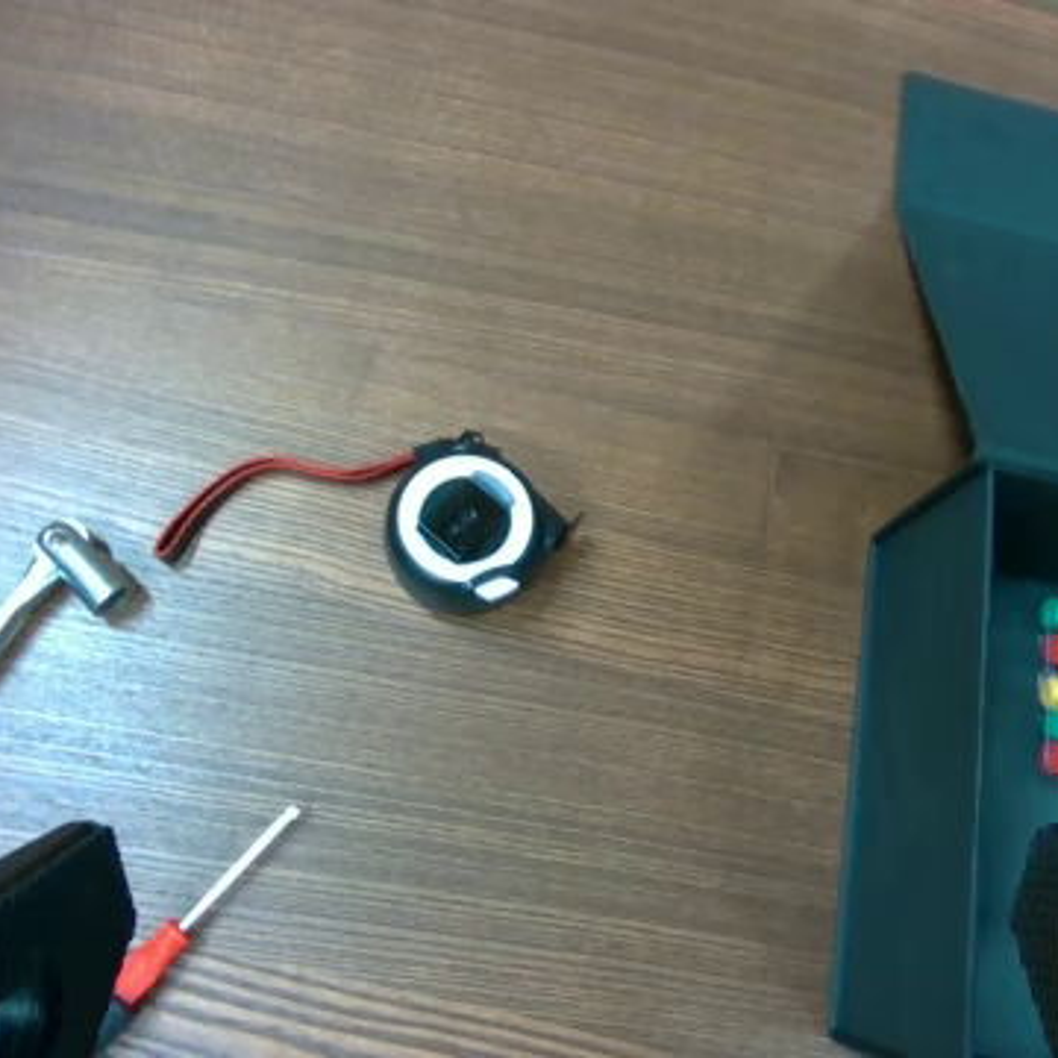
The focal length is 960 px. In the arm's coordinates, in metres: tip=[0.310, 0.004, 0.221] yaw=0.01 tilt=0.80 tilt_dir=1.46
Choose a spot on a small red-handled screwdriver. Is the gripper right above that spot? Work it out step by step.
Small red-handled screwdriver: pixel (177, 938)
Going straight down, the gripper lands at: (485, 867)
Error right in the picture ≈ -0.093 m
Error up in the picture ≈ -0.022 m
Picture right, in the arm's axes = (cos(yaw), sin(yaw)) = (cos(0.01), sin(0.01)) = (1.000, 0.010)
Picture up, in the arm's axes = (-sin(yaw), cos(yaw)) = (-0.010, 1.000)
Move = error right × picture right + error up × picture up = -0.093 × (1.000, 0.010) + (-0.022) × (-0.010, 1.000) = (-0.093, -0.023) m
Target = tip + move = (0.310, 0.004) + (-0.093, -0.023) = (0.217, -0.019) m
Distance to move = √((-0.093)² + (-0.023)²) = 0.096 m
Lined up (within 0.02 m)? 0.096 ≥ 0.02, so no
